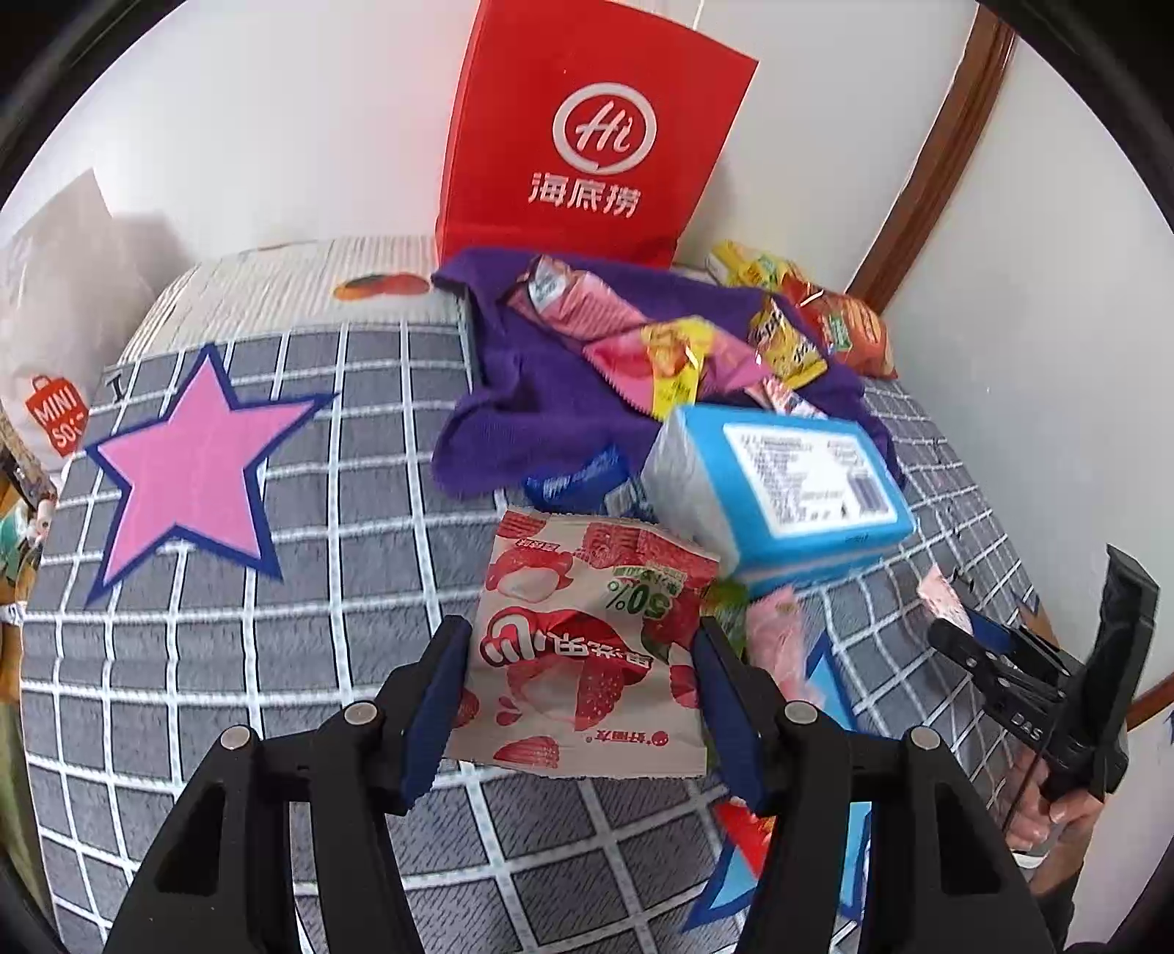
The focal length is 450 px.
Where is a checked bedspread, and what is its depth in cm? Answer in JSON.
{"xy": [257, 646], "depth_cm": 14.7}
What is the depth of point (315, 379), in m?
0.23
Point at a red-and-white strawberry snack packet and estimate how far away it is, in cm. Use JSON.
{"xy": [587, 646], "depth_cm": 10.3}
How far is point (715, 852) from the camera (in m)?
0.14
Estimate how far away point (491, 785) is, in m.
0.14
